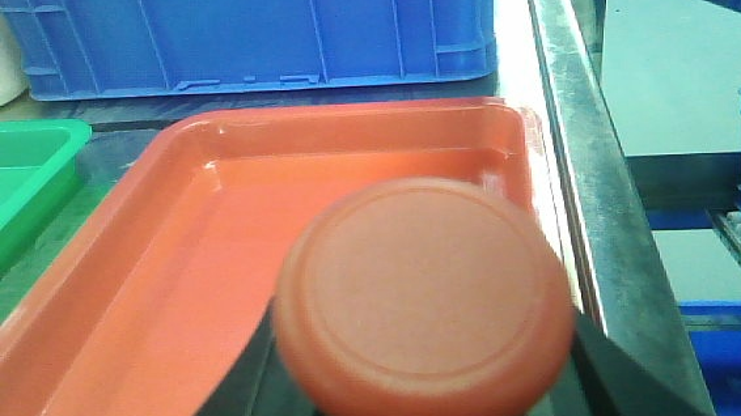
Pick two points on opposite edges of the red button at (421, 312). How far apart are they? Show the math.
Real size ≈ 3.6 cm
Opposite edges: (278, 336), (569, 288)
Size in the image = sqrt((569 - 278)^2 + (336 - 288)^2) = 295 px
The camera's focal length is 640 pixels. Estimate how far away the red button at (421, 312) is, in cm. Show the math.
Distance = focal length * real size / size in the image = 640 * 3.6 / 295 = 7.8 cm
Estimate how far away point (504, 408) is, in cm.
7.0
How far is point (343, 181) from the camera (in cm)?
42.3
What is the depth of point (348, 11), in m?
0.50
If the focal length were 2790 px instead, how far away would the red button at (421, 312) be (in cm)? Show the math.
Distance = focal length * real size / size in the image = 2790 * 3.6 / 295 = 34.0 cm
